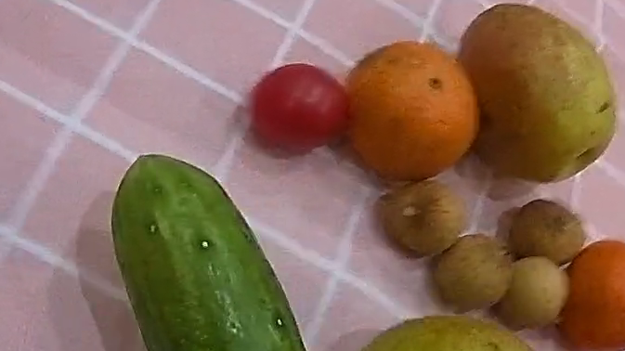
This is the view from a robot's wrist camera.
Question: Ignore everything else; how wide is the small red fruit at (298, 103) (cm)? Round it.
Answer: 3

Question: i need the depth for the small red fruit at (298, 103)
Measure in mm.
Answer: 213

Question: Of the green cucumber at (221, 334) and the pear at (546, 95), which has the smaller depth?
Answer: green cucumber

